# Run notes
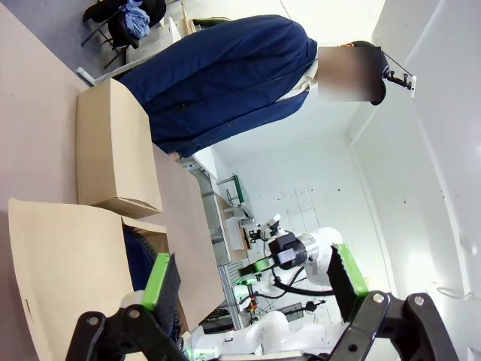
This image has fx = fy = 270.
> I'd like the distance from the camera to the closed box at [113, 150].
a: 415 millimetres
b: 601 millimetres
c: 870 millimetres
a
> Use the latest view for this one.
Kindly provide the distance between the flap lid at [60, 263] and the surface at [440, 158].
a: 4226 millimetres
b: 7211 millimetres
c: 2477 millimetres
c
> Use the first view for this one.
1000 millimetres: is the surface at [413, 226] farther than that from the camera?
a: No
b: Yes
b
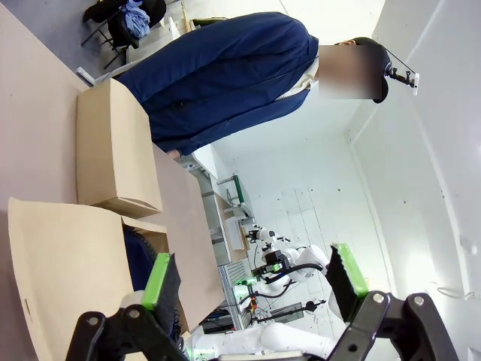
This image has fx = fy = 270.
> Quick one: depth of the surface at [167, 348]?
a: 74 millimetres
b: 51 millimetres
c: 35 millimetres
a
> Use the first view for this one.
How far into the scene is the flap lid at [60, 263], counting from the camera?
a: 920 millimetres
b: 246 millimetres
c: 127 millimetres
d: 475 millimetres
b
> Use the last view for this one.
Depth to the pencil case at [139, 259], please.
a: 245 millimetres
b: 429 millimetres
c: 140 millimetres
b
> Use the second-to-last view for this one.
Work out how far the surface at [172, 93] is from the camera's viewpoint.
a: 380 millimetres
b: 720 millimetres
b
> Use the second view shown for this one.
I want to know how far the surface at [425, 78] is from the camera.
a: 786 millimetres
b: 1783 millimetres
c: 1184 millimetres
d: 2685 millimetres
b
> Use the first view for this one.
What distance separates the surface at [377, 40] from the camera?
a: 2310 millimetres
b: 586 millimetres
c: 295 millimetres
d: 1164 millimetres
a
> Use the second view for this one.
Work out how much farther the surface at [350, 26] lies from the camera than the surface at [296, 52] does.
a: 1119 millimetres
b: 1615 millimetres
b
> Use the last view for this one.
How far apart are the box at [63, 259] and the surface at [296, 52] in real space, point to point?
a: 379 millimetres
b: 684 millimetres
b
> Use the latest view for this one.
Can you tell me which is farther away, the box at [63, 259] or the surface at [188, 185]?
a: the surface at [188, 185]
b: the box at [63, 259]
a
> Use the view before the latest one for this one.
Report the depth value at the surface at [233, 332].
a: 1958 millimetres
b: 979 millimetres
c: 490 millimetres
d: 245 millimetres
b
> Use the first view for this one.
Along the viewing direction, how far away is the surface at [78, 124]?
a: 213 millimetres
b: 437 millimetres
b
